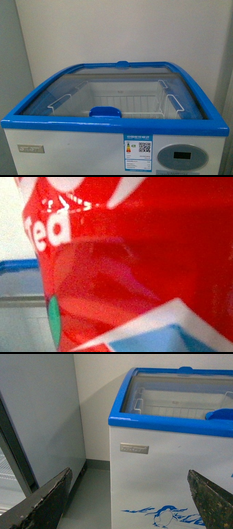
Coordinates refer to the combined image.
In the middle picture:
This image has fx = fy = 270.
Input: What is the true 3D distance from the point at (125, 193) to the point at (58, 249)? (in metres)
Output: 0.019 metres
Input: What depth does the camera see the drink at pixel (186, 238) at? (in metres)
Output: 0.055 metres
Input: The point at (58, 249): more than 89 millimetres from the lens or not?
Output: no
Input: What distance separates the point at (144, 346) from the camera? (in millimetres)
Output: 59 millimetres
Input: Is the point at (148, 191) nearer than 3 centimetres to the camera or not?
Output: no
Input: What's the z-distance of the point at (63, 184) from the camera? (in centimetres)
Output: 5.8 centimetres
